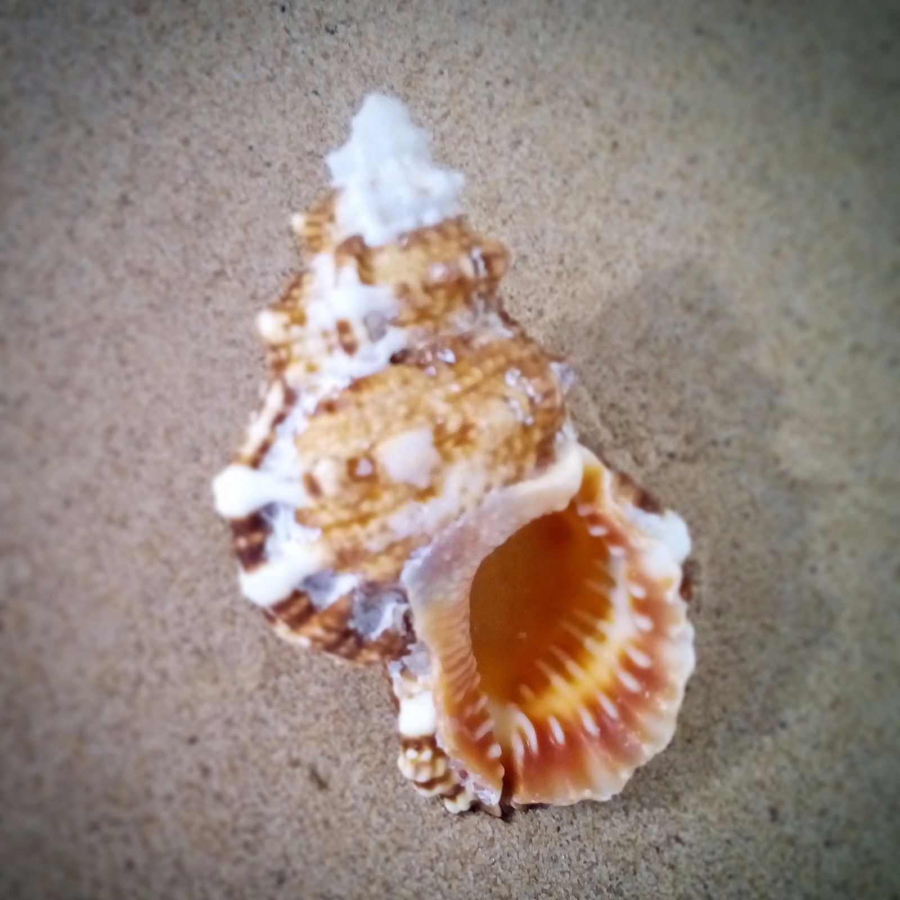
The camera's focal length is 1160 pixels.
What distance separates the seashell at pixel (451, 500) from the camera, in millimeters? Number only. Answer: 95
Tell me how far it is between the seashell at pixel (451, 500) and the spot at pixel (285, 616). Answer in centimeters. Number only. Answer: 1.7
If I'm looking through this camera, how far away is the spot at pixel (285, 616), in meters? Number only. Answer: 0.095
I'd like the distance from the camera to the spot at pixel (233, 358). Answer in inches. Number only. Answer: 4.3
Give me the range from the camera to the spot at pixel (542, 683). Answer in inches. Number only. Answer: 4.3
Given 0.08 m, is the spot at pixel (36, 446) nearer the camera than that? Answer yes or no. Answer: No
